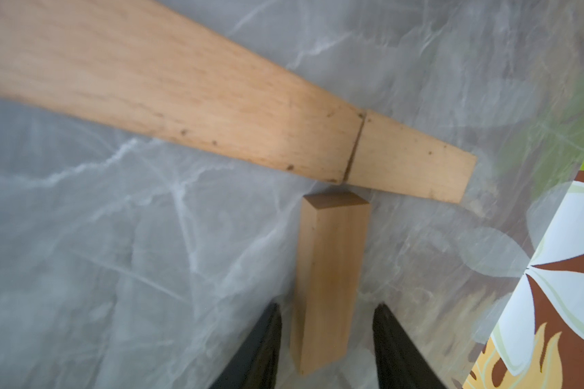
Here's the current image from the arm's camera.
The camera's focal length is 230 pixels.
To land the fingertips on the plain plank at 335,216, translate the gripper 3 millimeters to the right, 42 millimeters up and 7 millimeters forward.
